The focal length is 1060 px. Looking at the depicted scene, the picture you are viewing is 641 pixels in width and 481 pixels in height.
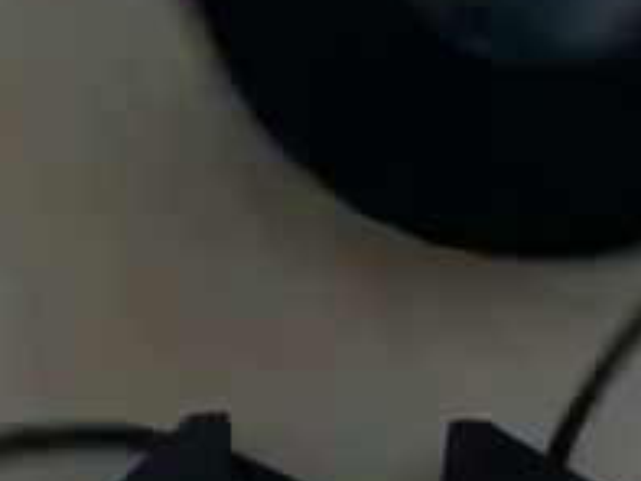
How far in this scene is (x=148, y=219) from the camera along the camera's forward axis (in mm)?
124

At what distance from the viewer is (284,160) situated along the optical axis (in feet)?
0.42

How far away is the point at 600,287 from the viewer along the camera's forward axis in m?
0.13

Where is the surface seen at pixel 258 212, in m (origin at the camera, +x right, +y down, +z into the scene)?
(-0.008, -0.003, 0.126)

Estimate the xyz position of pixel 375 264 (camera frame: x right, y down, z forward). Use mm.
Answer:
(6, 3, 124)

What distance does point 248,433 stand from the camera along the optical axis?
0.369 feet

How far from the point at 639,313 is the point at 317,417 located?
40mm

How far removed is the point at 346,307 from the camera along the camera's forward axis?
0.397 ft

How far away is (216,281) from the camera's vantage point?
0.12 meters

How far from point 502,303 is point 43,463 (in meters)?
0.05

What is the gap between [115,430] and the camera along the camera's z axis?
111 mm

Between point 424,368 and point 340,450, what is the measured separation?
0.01 meters

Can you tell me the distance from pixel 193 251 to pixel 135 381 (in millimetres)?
17

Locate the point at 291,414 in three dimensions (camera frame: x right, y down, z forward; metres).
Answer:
(-0.003, 0.019, 0.114)

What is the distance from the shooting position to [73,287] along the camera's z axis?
119mm

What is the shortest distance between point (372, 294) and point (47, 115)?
1.81 inches

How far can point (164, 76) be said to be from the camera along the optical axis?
0.440 ft

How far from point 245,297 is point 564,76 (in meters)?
0.04
